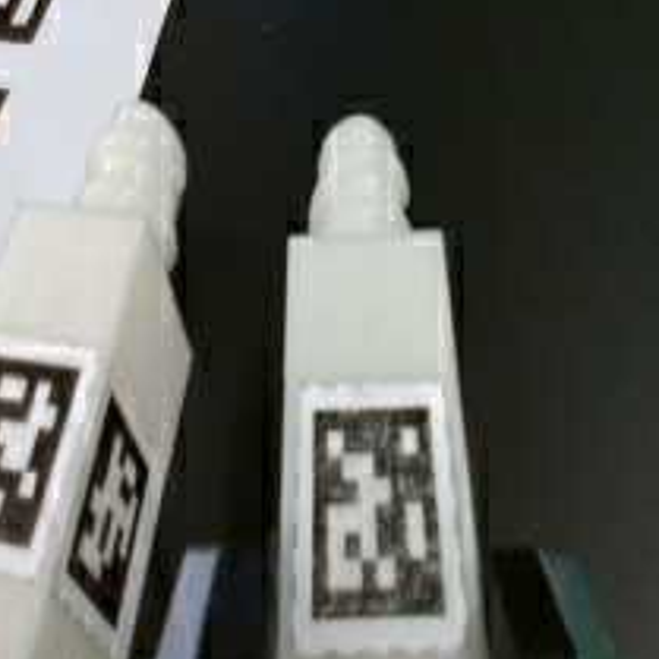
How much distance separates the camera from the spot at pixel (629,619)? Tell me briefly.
9.9 cm or so.

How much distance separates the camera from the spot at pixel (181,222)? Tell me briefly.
14.4 cm or so.

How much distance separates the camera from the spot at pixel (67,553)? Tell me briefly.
8.4 cm or so.

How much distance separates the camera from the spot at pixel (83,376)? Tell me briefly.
9.1 cm or so.

